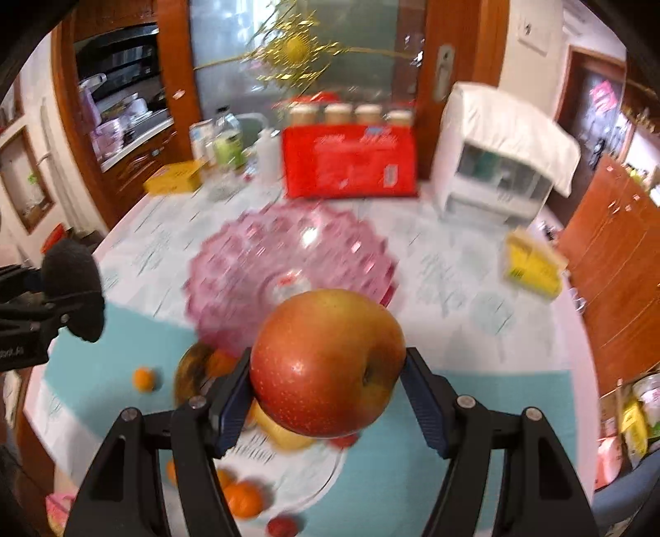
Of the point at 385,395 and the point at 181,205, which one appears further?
the point at 181,205

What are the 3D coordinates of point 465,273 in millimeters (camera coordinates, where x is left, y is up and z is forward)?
(-238, 19, 400)

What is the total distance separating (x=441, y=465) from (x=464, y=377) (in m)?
0.12

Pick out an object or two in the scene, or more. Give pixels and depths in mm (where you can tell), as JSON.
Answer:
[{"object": "apple", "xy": [326, 364], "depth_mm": 82}, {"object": "clear plate", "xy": [297, 467]}]

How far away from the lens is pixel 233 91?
1.667 ft

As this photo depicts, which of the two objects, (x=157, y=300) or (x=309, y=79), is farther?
(x=309, y=79)

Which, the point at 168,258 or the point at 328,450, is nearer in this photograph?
the point at 328,450

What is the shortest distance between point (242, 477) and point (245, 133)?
714 mm

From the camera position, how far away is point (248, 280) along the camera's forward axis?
369mm

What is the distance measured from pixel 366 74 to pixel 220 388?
26.28 inches

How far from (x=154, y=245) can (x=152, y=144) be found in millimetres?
1312

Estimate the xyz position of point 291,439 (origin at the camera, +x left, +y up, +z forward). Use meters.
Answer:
(0.036, -0.141, 0.197)

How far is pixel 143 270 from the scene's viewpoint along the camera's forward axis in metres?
0.39

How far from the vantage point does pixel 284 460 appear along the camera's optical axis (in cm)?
22.8

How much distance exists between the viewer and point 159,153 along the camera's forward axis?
121.7 centimetres

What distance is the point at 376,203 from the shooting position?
516mm

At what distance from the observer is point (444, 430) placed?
2.40 inches

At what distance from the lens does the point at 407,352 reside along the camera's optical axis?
0.344 feet
